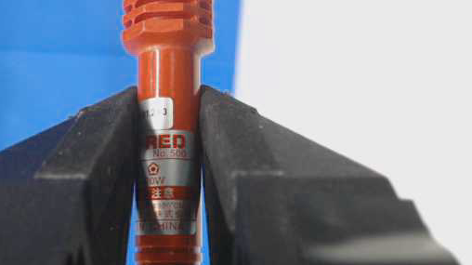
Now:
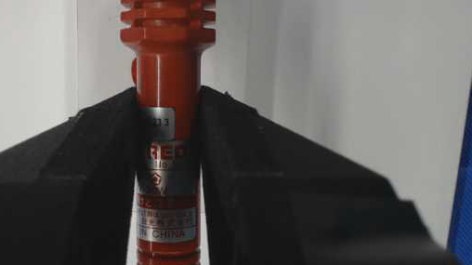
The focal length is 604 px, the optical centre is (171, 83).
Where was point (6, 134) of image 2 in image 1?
[359, 5]
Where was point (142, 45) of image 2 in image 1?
moved
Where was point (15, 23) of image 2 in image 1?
out of view
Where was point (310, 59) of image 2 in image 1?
out of view
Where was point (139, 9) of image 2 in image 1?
moved
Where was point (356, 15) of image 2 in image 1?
out of view
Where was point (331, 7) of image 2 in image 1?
out of view
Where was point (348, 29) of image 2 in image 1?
out of view
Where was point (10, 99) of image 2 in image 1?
out of view
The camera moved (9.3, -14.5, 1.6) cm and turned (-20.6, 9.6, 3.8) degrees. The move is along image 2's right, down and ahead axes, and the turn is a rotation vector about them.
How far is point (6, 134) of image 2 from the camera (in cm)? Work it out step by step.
Match in image 1: (359, 5)
Lens distortion: small
With the camera's turn undone = (359, 5) rotated by (20.6, -9.6, -3.8) degrees = (254, -240)
Shift in y = -240 - 134 = -374 px
Pixels from centre = -240 - 83 = -323 px
Depth = (focal length * move down - pixels from centre * move ahead) / shift = (604 * (-14.5) - (-323) * 1.6) / (-374) = (-8758 - (-516.8)) / (-374) = -8241.2 / (-374) = 22.0 cm
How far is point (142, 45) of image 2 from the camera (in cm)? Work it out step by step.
Match in image 1: it moved, so can't triangulate
Depth ~ 14.7 cm
